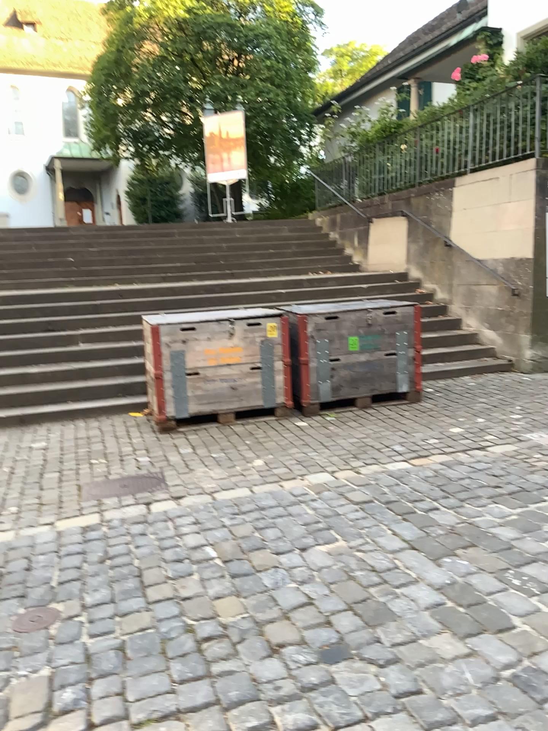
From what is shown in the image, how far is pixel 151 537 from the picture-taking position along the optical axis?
3105 mm

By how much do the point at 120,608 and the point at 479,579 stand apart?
1478mm

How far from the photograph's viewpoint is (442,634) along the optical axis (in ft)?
7.09

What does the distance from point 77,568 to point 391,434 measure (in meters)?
2.69

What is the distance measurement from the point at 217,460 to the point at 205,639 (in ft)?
6.90

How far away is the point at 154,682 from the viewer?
2.01 metres

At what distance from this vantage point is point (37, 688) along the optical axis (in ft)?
6.57

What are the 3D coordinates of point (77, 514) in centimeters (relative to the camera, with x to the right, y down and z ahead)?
(-112, 89, 346)

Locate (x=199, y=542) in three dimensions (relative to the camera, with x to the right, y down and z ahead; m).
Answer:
(-0.36, 0.92, 3.01)

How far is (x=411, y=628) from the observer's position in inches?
87.2

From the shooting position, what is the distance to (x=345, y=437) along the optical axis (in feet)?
15.6

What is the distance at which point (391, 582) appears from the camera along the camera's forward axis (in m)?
2.55

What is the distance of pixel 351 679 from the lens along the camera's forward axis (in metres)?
1.95

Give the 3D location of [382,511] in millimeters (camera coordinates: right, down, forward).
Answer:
(592, 829, 3275)

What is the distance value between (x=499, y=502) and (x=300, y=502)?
1093 mm

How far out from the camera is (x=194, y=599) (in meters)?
2.49

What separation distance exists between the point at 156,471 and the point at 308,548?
1524 mm
